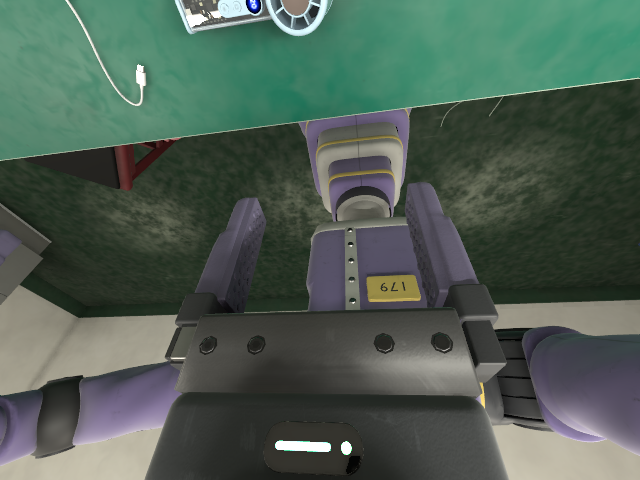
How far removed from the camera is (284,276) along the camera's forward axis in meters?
2.077

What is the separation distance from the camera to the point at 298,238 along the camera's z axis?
174.1 cm

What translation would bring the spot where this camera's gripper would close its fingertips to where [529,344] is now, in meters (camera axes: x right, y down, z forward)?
(0.196, 0.118, 0.129)

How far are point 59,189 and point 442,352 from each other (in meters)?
2.107

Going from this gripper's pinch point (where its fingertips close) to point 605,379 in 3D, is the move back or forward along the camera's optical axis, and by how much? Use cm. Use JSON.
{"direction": "forward", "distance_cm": 4.0}

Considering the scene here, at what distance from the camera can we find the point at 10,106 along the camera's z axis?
413mm

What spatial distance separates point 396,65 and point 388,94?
3.6cm

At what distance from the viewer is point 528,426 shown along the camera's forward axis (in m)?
0.271

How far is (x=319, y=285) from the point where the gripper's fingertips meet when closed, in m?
0.256

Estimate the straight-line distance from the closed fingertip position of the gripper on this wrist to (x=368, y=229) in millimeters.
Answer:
328

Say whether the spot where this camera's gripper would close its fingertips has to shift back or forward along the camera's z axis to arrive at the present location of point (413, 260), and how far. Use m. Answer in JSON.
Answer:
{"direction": "forward", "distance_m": 0.253}

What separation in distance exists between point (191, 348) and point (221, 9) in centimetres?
34.7

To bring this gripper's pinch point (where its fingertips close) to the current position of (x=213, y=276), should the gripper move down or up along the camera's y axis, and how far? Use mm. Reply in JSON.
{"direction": "down", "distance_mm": 31}

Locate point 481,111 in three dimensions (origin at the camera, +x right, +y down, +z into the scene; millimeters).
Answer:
(667, -530, 1108)

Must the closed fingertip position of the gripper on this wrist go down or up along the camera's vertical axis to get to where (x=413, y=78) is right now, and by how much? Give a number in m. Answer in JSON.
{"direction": "up", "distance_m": 0.201}

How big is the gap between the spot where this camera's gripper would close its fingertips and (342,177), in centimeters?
45.7

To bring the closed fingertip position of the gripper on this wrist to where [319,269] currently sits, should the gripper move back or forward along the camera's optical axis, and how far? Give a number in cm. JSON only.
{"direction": "forward", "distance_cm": 26.6}

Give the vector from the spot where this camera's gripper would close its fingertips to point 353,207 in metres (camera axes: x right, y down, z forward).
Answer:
(0.062, -0.048, 0.415)

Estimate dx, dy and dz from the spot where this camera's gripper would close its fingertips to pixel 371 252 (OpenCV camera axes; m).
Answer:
(0.072, 0.036, 0.276)

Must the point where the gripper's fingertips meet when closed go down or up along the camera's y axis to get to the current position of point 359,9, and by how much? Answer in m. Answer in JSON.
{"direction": "up", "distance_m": 0.250}
